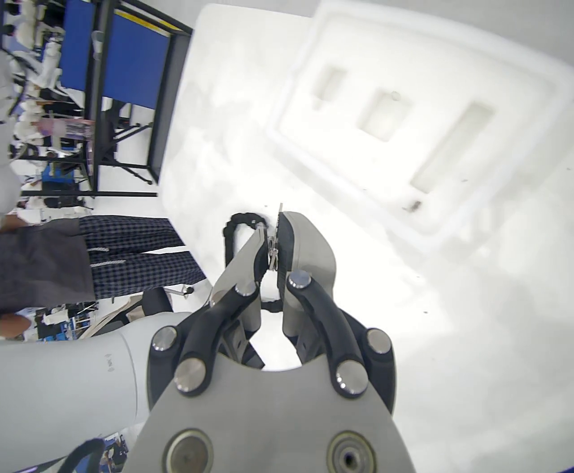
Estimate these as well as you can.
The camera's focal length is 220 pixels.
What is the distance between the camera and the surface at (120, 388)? 41.3 centimetres
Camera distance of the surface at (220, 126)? 50.0 centimetres
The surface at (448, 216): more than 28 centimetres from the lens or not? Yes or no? No
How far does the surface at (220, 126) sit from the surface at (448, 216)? 48.1 centimetres
